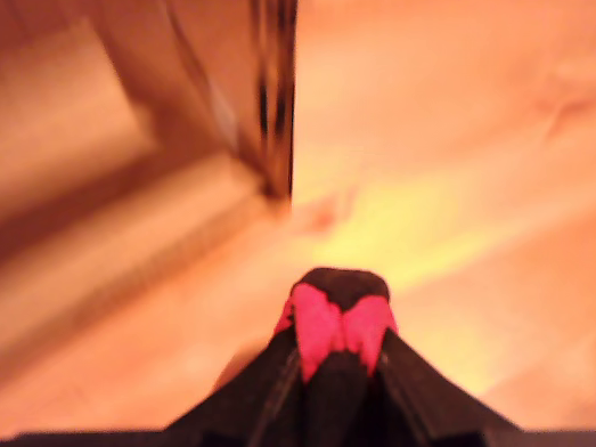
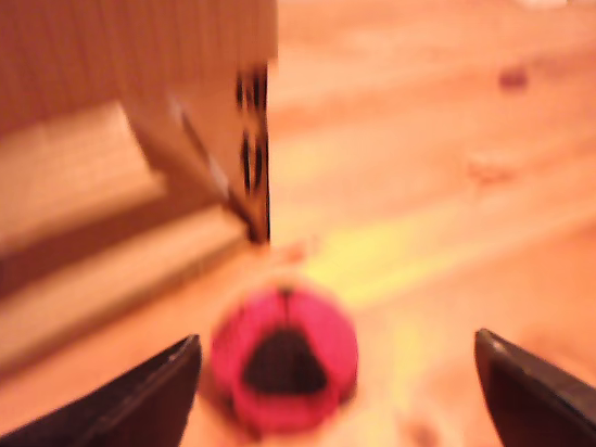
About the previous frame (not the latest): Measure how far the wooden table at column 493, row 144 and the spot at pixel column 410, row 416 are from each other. The 3D distance between the wooden table at column 493, row 144 and the spot at pixel column 410, row 416 comes to 18.5 cm.
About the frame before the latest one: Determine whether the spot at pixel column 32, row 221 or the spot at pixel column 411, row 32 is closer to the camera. Checking the spot at pixel column 32, row 221 against the spot at pixel column 411, row 32, the one with less depth is the spot at pixel column 32, row 221.
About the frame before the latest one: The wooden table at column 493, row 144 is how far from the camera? The range from the camera to the wooden table at column 493, row 144 is 23.7 cm.
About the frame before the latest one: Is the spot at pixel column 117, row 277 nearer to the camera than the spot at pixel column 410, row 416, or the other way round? Comparing the spot at pixel column 410, row 416 with the spot at pixel column 117, row 277, the nearer to the camera is the spot at pixel column 410, row 416.
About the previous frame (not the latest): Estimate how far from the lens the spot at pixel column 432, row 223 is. The spot at pixel column 432, row 223 has a depth from the camera of 21.4 cm.
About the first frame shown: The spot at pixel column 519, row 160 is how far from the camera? The distance from the camera to the spot at pixel column 519, row 160 comes out to 23.3 cm.
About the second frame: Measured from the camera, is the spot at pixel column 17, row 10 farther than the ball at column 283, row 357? no
